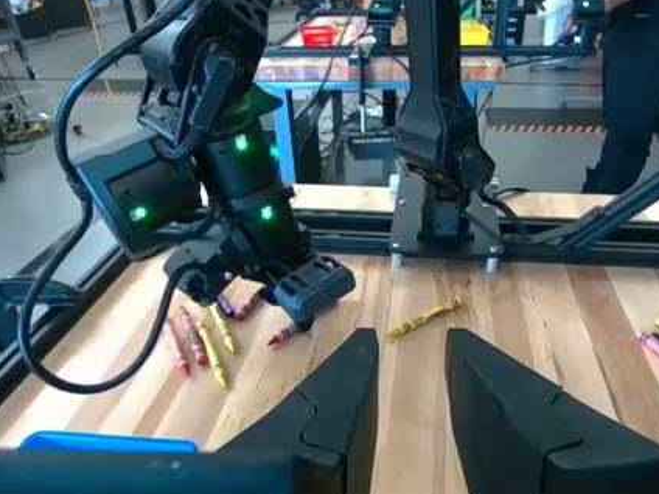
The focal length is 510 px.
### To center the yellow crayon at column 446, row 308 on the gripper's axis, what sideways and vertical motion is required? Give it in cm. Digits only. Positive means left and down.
-6.3, 15.4

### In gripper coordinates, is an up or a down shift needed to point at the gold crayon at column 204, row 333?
down

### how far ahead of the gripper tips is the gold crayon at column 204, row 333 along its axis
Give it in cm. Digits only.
32.6

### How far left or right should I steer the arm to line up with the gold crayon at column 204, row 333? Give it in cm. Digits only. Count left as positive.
16.8

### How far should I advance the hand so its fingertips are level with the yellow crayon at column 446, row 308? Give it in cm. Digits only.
36.0

